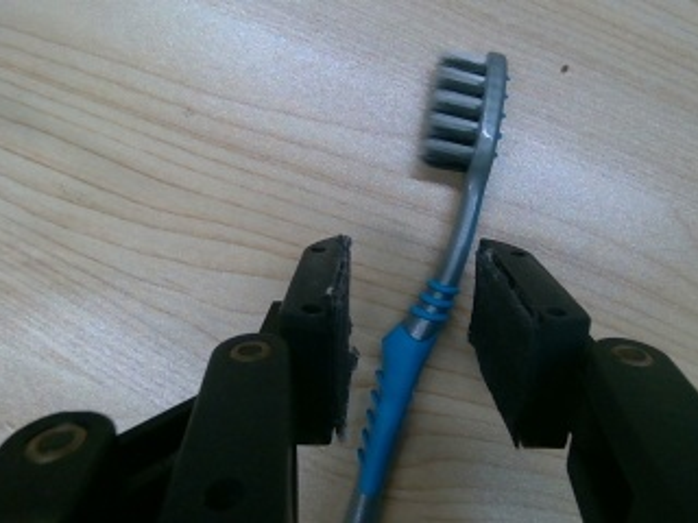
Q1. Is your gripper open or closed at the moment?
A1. My gripper is open, with a gap between its jaws.

Q2. distance between the point at (x=66, y=33) and the toothbrush @ (x=437, y=284)? (Unit: centimetres) Digits only.
A2. 11.1

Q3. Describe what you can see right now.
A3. A blue and grey toothbrush lies on a pale surface with a wood grain pattern. The black jaws of my gripper are in the foreground, one on each side of its handle.

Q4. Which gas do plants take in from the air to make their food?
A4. Carbon dioxide

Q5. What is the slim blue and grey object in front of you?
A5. It is a toothbrush with a blue grip and a grey head.

